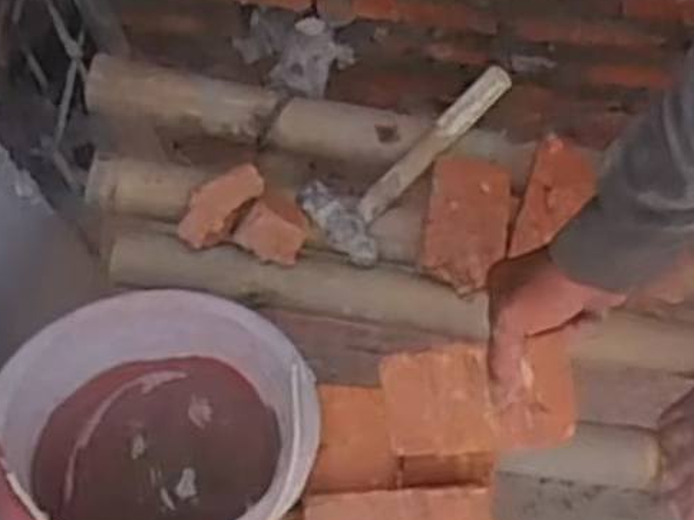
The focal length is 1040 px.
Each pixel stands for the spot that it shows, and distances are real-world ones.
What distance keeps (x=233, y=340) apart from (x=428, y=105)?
18.35 inches

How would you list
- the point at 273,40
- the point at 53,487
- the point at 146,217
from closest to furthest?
the point at 53,487 → the point at 146,217 → the point at 273,40

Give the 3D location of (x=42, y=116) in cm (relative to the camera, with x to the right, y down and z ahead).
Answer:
(-35.4, -16.9, 123.6)

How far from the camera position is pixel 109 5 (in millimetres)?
1106

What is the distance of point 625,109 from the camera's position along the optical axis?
3.655 ft

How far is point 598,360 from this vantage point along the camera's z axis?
38.86 inches

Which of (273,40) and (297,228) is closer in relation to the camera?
(297,228)

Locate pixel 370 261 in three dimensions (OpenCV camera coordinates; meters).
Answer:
(0.024, 0.000, 1.003)

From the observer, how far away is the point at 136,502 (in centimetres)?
91.5

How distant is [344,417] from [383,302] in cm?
13.4

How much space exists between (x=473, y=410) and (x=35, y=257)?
505 millimetres

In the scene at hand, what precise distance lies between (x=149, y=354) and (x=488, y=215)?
0.330 metres

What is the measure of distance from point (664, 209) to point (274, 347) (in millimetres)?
391

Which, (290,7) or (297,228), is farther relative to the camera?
(290,7)

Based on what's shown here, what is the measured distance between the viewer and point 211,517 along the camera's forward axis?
90.7cm

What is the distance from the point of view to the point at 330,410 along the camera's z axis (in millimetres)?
910

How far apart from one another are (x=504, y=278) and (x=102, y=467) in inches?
15.72

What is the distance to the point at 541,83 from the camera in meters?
1.145

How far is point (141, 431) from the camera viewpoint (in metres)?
0.929

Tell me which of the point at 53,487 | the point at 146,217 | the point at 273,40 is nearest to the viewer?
the point at 53,487

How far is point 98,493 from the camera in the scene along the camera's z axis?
3.013 feet

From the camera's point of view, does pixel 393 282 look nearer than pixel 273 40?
Yes

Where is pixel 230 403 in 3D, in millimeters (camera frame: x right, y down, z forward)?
(-99, 122, 927)
